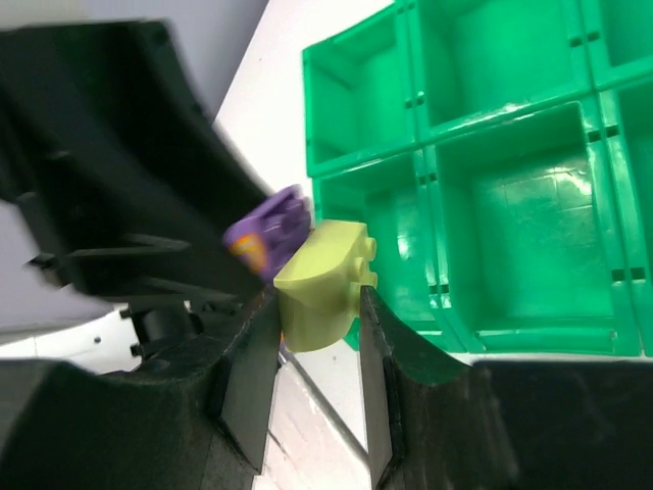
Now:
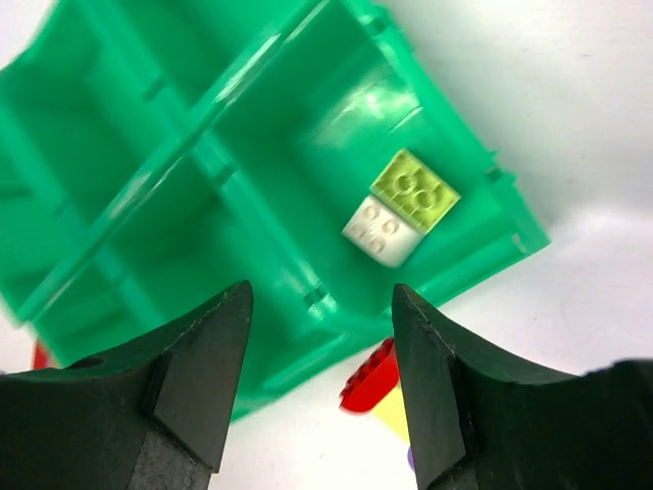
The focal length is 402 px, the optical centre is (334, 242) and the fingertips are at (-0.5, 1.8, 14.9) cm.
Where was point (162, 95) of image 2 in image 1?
[588, 46]
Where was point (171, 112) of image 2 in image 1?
[589, 63]
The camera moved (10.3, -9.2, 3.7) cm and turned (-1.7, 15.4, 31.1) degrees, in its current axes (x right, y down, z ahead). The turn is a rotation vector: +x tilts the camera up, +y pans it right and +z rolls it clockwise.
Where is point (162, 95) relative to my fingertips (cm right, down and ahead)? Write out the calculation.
Match in image 1: (588, 46)
Lens distortion: small
Without the rotation = (588, 46) rotated by (1.7, -15.4, -31.1) degrees = (339, -21)
Parallax in x = 339 - 162 = 177 px
Pixels from centre = 339 - 334 = 5 px
Depth = (focal length * move right - pixels from centre * move ahead) / parallax = (402 * 10.3 - 5 * 3.7) / 177 = (4140.6 - 18.5) / 177 = 4122.1 / 177 = 23.3 cm
Right of the camera ~ -10.1 cm
Down from the camera ~ -8.6 cm
From the fingertips = (right, down, depth) - fingertips = (-10.1, -8.6, 23.3) - (-0.5, 1.8, 14.9) = (-9.6, -10.4, 8.4) cm
Would closing now pinch that exact spot? no
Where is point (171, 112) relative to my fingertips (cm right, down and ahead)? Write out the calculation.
Match in image 1: (589, 63)
Lens distortion: small
Without the rotation = (589, 63) rotated by (1.7, -15.4, -31.1) degrees = (347, -6)
Parallax in x = 347 - 171 = 176 px
Pixels from centre = 347 - 334 = 13 px
Depth = (focal length * move right - pixels from centre * move ahead) / parallax = (402 * 10.3 - 13 * 3.7) / 176 = (4140.6 - 48.1) / 176 = 4092.5 / 176 = 23.3 cm
Right of the camera = (x - centre x) * depth / focal length = (171 - 334) * 23.3 / 402 = -9.4 cm
Down from the camera = (y - centre y) * depth / focal length = (112 - 242) * 23.3 / 402 = -7.5 cm
From the fingertips = (right, down, depth) - fingertips = (-9.4, -7.5, 23.3) - (-0.5, 1.8, 14.9) = (-8.9, -9.3, 8.4) cm
Would closing now pinch that exact spot? no
